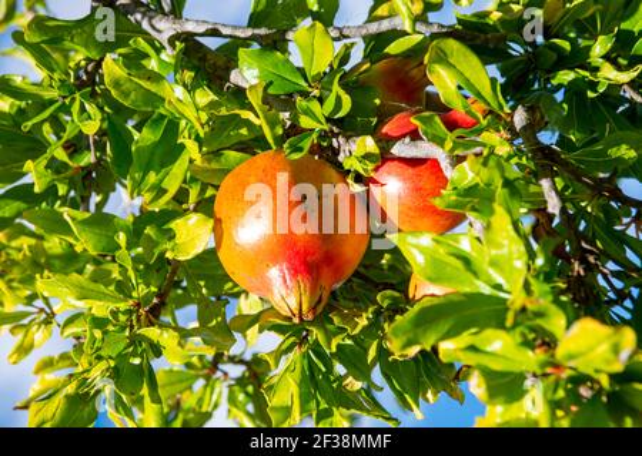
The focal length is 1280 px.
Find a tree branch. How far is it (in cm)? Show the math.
Pixel: (558, 208)
Opposite edges: (521, 106), (592, 302)
Size in pixels = sqrt((592 - 521)**2 + (302 - 106)**2) = 208 px
Real size ~ 10.4 cm
Depth = focal length * real size / size in pixels = 1280 * 10.4 / 208 = 64.0 cm
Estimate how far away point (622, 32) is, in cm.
77.3
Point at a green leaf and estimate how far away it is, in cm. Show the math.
Pixel: (445, 321)
Opposite edges: (388, 337), (505, 302)
Size in pixels = sqrt((505 - 388)**2 + (337 - 302)**2) = 122 px
Real size ~ 5.5 cm
Depth = focal length * real size / size in pixels = 1280 * 5.5 / 122 = 57.7 cm
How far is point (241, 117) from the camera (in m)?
0.740
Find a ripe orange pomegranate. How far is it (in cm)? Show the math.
Pixel: (288, 245)
Opposite edges: (250, 158), (325, 302)
Size in pixels = sqrt((325 - 250)**2 + (302 - 158)**2) = 162 px
Real size ~ 9.0 cm
Depth = focal length * real size / size in pixels = 1280 * 9.0 / 162 = 71.1 cm
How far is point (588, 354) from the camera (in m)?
0.538
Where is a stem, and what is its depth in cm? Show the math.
Pixel: (164, 291)
Opposite edges: (151, 315), (179, 261)
Size in pixels = sqrt((179 - 151)**2 + (315 - 261)**2) = 61 px
Real size ~ 3.8 cm
Depth = focal length * real size / size in pixels = 1280 * 3.8 / 61 = 79.7 cm
